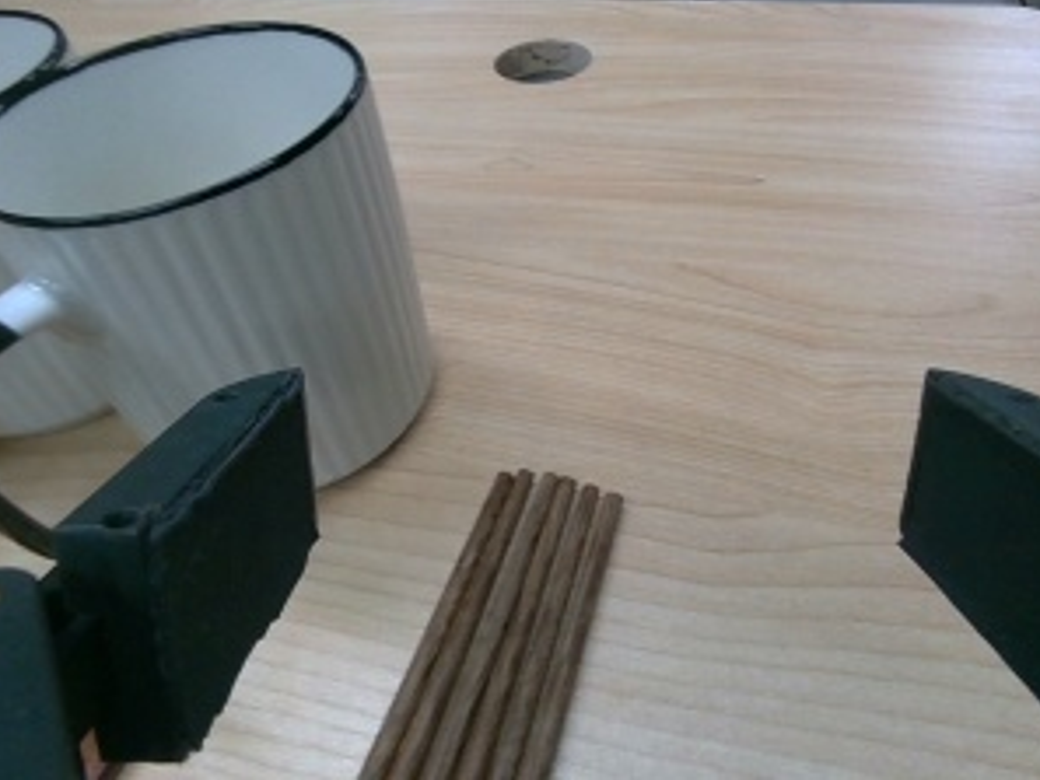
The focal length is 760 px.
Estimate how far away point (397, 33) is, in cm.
42.6
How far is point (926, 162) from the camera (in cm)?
29.5
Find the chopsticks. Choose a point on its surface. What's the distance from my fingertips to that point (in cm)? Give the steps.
Where the fingertips would meet: at (600, 404), depth: about 11.2 cm
Chopsticks: at (509, 638), depth: about 17.0 cm
Ahead = object depth - fingertip depth = 17.0 - 11.2 = 5.8 cm
Right of the fingertips: about -1.6 cm
Down from the fingertips: about 5.6 cm
Straight-line distance = sqrt(ahead^2 + right^2 + down^2) = sqrt(5.8^2 + (-1.6)^2 + 5.6^2) = 8.2 cm
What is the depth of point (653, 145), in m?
0.319
